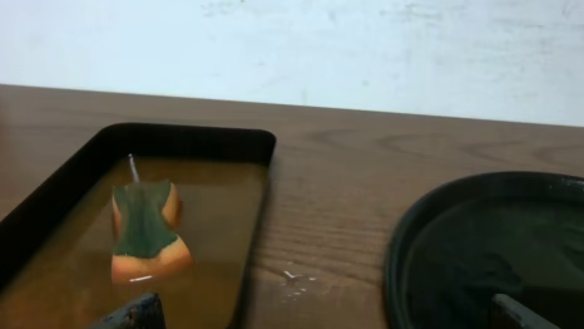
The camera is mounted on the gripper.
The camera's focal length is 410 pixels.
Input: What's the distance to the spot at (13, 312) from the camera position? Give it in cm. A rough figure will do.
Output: 29
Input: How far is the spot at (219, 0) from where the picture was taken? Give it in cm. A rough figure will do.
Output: 56
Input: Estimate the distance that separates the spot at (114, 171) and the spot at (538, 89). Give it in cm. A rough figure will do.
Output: 57
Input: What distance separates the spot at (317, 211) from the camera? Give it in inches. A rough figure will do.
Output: 16
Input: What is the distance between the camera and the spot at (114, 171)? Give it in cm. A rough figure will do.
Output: 45
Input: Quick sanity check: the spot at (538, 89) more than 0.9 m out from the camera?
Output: no
